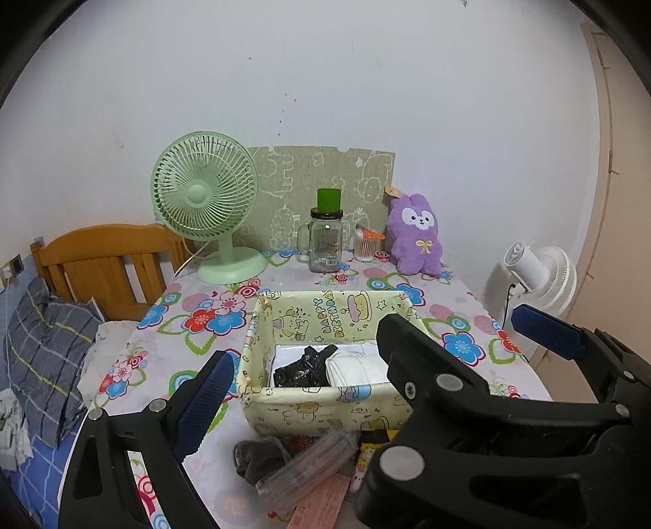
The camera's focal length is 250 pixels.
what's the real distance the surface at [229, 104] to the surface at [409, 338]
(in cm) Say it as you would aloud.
Sixty-seven centimetres.
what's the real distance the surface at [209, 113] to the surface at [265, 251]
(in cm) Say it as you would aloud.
Forty-one centimetres.
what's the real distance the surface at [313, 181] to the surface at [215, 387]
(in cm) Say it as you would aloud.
Fifty-nine centimetres.
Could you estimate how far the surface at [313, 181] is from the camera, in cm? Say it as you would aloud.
Sixty centimetres.
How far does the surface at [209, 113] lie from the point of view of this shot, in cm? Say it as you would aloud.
Forty-seven centimetres.
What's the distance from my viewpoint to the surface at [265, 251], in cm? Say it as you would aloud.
Sixty-six centimetres.
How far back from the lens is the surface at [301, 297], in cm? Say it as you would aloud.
Thirty-one centimetres.
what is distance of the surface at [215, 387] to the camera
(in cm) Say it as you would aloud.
Nine centimetres.
